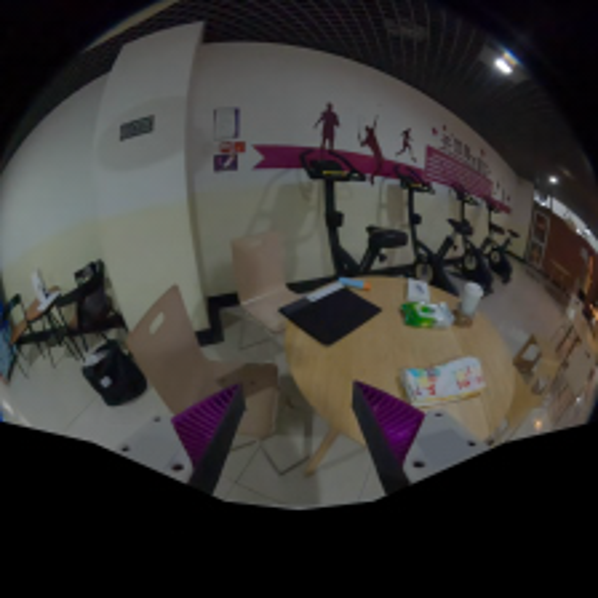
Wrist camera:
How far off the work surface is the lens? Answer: It's 48.4 centimetres up.
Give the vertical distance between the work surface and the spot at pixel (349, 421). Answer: Its height is 0.0 centimetres.
